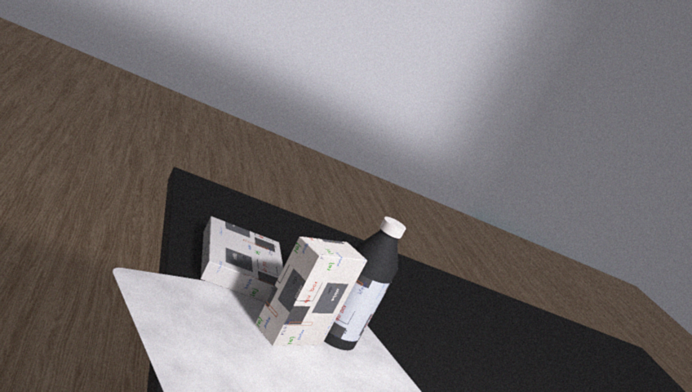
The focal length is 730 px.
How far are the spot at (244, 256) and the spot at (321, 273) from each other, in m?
0.177

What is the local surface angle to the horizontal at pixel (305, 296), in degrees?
90

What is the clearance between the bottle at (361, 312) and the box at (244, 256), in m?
0.051

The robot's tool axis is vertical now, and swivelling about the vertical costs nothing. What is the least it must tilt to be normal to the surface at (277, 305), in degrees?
90

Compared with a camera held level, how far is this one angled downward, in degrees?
15

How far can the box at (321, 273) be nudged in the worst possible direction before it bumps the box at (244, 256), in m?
0.039

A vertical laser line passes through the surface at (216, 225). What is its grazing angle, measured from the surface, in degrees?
90

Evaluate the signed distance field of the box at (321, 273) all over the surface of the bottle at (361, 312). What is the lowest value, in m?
0.008

